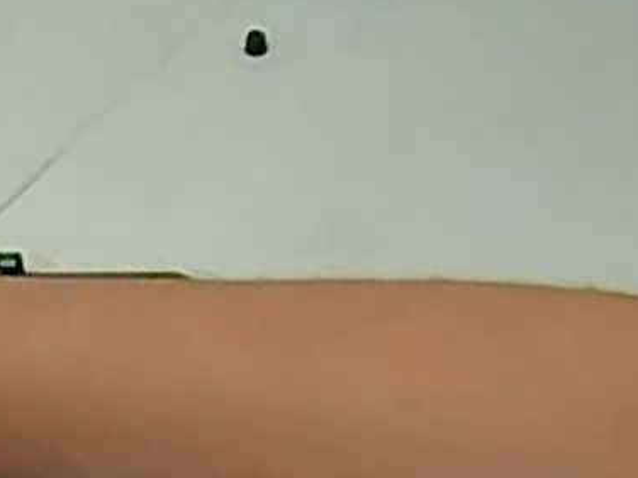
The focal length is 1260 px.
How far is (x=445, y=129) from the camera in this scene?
990mm

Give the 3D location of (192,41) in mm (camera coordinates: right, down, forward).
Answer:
(-101, -158, 998)

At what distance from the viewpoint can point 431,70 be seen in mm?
1019

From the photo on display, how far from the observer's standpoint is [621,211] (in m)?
0.924

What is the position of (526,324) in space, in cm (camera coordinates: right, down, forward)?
(4.7, 1.9, 28.6)

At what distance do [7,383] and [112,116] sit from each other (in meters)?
0.674

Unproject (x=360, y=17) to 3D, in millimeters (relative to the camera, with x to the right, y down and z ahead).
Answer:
(34, -182, 1026)

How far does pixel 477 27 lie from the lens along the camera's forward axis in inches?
41.52

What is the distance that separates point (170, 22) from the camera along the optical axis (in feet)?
3.353

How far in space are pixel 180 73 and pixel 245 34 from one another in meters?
0.059

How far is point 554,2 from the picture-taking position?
3.663ft

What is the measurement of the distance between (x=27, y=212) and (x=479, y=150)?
34.7 cm

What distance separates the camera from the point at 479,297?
29.2 cm

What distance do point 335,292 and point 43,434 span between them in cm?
7.3

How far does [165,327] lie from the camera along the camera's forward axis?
0.914 feet

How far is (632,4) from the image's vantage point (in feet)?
3.694

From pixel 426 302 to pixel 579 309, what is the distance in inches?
1.39
